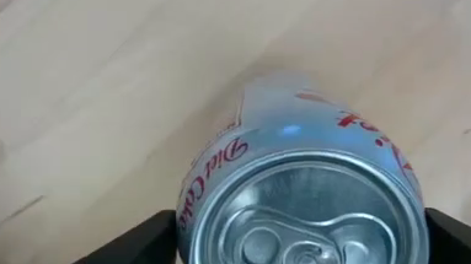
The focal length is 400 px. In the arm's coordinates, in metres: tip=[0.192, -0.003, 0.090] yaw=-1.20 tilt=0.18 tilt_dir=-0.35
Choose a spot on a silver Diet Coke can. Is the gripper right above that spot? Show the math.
Silver Diet Coke can: at (300, 238)
Where the gripper would land: (285, 226)
Gap right in the image ≈ 0.001 m
Gap up in the image ≈ 0.002 m
Image right, in the arm's axes = (cos(yaw), sin(yaw)) = (cos(-1.20), sin(-1.20)) = (0.362, -0.932)
Image up, in the arm's axes = (-sin(yaw), cos(yaw)) = (0.932, 0.362)
Move = gap right × image right + gap up × image up = 0.001 × (0.362, -0.932) + 0.002 × (0.932, 0.362) = (0.002, 0.000) m
Target = tip + move = (0.192, -0.003) + (0.002, 0.000) = (0.194, -0.003) m
Distance to move = √(0.002² + 0.000²) = 0.002 m
Lined up (within 0.02 m)? 0.002 < 0.02, so yes
